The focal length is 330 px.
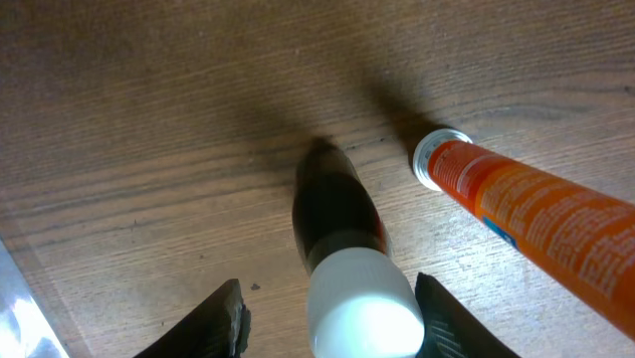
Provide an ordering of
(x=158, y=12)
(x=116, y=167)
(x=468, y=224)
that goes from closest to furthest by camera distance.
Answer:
(x=158, y=12), (x=116, y=167), (x=468, y=224)

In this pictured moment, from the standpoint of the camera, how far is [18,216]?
18.3 cm

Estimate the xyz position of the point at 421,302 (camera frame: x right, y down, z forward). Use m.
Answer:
(0.027, 0.032, 0.085)

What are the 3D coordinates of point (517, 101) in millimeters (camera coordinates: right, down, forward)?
(108, -42, 175)

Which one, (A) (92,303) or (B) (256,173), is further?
(A) (92,303)

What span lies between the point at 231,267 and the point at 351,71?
0.134 m

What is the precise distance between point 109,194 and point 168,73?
0.077m

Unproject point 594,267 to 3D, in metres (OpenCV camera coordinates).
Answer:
(0.064, 0.021, 0.075)

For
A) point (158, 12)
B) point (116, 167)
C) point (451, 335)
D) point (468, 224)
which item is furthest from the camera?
point (468, 224)

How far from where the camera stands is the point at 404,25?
161mm

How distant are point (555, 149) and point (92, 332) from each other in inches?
12.05

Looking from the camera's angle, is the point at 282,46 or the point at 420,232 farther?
the point at 420,232

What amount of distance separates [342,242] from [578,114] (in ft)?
0.554

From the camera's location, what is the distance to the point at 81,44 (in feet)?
0.515

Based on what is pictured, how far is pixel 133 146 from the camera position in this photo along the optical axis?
0.174m

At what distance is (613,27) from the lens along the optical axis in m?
0.166

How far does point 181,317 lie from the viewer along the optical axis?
20.9 centimetres

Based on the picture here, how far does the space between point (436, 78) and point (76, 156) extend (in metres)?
0.197

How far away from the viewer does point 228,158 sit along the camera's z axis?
17.8 centimetres

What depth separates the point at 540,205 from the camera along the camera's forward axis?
9.4 centimetres

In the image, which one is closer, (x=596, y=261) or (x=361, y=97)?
(x=596, y=261)

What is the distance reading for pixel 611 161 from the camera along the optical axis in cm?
18.9

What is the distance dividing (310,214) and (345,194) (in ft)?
0.047
